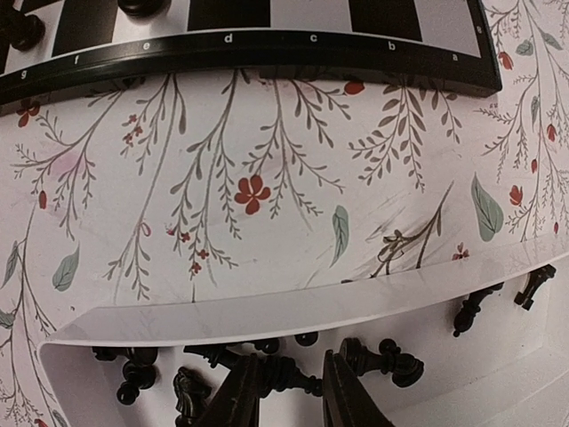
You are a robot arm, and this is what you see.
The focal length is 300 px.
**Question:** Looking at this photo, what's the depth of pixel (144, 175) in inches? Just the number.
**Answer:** 4.5

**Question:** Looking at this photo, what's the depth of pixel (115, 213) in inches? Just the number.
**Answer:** 4.5

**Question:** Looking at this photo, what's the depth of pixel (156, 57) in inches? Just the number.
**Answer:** 3.8

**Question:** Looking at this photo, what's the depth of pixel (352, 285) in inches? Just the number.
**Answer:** 4.7

